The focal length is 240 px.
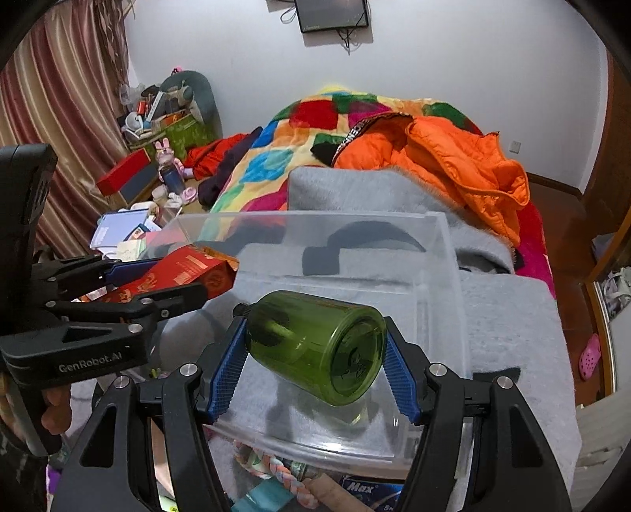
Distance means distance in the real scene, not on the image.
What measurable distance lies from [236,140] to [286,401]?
1.142 m

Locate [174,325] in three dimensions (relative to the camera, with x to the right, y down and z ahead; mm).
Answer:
(-137, 64, 213)

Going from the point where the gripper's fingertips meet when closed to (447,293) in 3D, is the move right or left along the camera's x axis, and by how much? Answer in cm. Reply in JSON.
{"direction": "right", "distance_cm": 7.8}

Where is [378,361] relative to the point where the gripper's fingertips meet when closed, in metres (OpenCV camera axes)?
(0.029, 0.008, -0.031)

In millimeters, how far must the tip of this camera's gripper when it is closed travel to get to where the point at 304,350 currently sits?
44

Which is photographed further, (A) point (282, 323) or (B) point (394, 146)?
(B) point (394, 146)

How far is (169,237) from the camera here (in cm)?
22.3

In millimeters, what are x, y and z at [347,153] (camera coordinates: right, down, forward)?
(68, -199, 412)

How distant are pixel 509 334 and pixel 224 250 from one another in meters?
0.281

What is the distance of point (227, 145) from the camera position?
1.009 m

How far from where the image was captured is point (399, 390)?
7.5 centimetres

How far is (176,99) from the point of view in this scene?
126.3 cm

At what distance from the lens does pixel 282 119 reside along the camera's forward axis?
671 millimetres

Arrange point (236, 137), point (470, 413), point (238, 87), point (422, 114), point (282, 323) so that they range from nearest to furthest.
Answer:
1. point (470, 413)
2. point (282, 323)
3. point (422, 114)
4. point (236, 137)
5. point (238, 87)

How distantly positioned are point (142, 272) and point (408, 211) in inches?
12.69

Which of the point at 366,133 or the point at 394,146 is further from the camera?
the point at 366,133

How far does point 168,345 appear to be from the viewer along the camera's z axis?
0.196m

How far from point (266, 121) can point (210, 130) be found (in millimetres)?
444

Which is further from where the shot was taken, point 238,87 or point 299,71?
point 238,87

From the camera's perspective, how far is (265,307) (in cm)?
10.9

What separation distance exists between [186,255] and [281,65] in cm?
162.2

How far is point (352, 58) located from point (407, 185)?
1.351m

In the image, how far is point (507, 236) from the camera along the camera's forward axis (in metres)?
0.288

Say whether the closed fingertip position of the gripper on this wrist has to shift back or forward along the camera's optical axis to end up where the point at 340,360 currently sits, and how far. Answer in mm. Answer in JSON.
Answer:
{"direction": "back", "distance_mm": 44}

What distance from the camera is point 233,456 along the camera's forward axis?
123 millimetres

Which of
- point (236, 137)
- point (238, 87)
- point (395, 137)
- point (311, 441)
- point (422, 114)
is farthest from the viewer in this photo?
point (238, 87)

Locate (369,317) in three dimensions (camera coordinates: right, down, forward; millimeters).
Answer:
(23, 22, 92)
